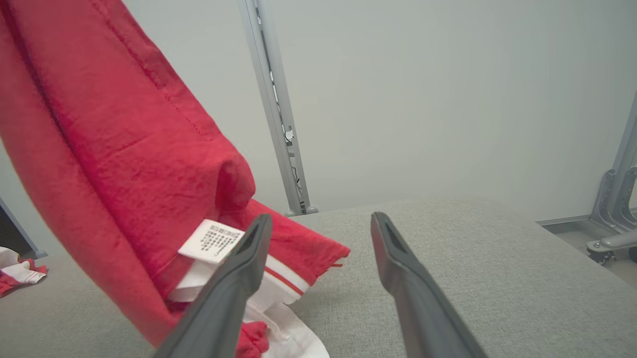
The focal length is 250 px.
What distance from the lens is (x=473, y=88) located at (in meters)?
0.66

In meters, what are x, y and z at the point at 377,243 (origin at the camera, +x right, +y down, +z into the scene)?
(0.023, 0.025, 0.097)

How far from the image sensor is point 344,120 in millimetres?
702

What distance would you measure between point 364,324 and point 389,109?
58.0 cm

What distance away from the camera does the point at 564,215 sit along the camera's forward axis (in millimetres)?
794

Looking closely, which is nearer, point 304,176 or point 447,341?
point 447,341

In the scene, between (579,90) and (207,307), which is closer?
(207,307)

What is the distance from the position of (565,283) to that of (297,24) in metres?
0.69

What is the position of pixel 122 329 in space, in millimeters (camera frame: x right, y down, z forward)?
(-224, 174, 274)

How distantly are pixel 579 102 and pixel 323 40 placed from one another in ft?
2.40

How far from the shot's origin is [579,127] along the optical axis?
689mm

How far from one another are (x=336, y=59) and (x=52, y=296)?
28.67 inches

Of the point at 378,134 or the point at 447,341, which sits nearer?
the point at 447,341

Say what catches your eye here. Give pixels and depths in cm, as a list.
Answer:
- care label (212,240): 15.9 cm
- grey post (276,110): 69.1 cm

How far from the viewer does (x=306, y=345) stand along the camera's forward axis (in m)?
0.22

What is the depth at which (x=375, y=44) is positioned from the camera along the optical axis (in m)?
0.63

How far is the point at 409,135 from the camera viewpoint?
28.10 inches

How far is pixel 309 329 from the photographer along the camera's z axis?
0.24m
